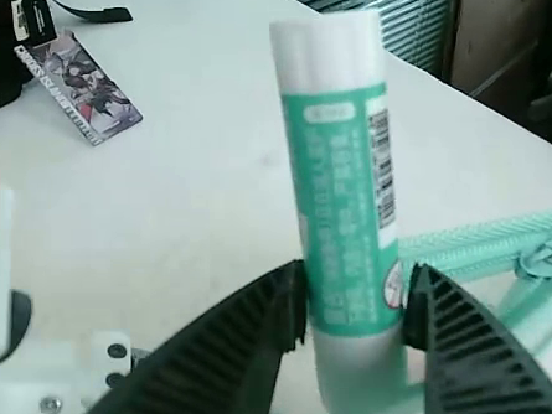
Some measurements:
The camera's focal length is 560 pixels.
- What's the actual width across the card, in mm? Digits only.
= 43
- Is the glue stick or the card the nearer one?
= glue stick
